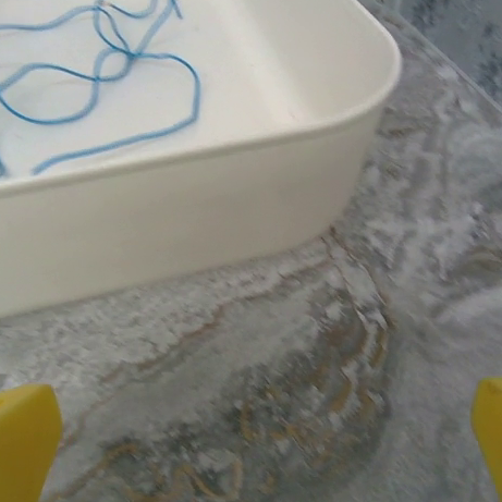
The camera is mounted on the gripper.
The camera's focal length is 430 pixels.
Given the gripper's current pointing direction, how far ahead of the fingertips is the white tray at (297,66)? Roughly 19.3 centimetres.
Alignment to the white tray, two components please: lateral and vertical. 2.0 centimetres right / 5.9 centimetres up.
